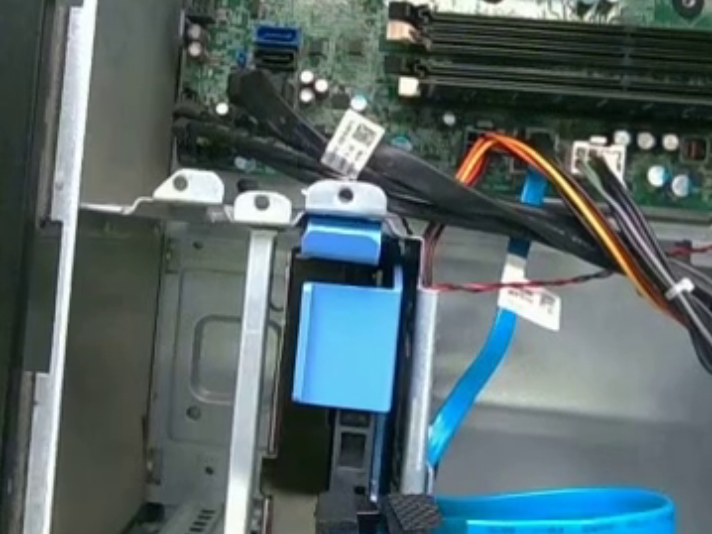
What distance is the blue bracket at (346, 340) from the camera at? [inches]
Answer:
6.7
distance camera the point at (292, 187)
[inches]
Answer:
12.1
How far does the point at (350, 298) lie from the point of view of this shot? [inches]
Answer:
6.7
